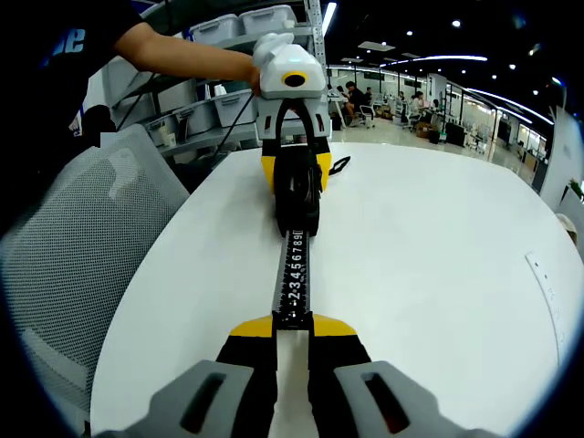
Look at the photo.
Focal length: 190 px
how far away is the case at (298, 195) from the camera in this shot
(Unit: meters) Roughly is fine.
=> Approximately 0.18 m
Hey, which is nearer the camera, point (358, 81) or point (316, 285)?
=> Point (316, 285)
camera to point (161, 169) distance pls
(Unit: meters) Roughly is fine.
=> Approximately 0.29 m
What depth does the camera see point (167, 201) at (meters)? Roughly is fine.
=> Approximately 0.30 m
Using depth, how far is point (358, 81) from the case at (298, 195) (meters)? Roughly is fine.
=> Approximately 6.30 m
